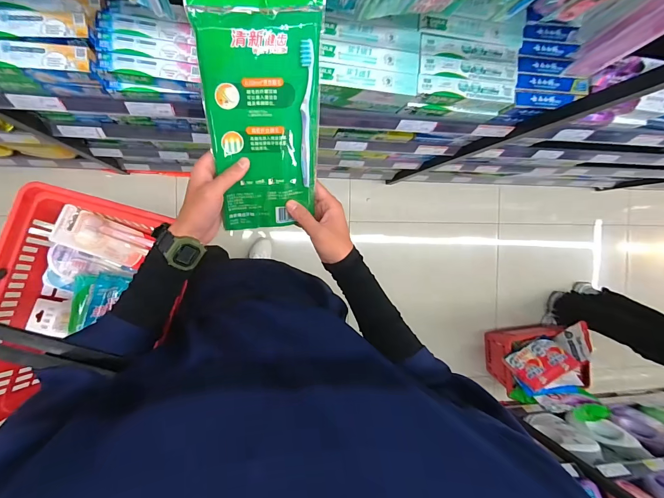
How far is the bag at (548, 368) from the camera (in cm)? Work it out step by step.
Edges: (505, 364), (581, 364)
Actual size ~ 32.0 cm
Size in the image = 581 - 505 = 76 px
Focal length ~ 320 px
Depth = focal length * actual size / size in the image = 320 * 32.0 / 76 = 134.7 cm
